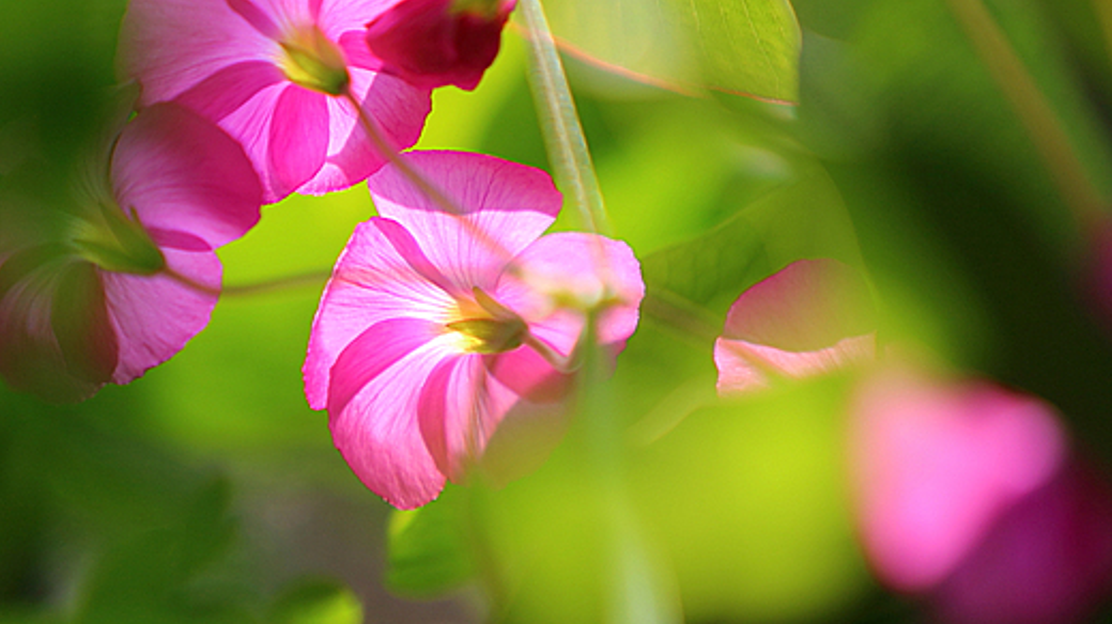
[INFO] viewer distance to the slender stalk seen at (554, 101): 14.7 centimetres
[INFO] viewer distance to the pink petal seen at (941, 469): 12.9 centimetres
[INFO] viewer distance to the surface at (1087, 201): 12.9 centimetres
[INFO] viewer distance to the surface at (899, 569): 13.4 centimetres
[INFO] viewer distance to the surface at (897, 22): 13.1 centimetres
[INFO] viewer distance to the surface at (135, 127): 16.5 centimetres
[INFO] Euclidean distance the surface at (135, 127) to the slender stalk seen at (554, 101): 4.3 centimetres
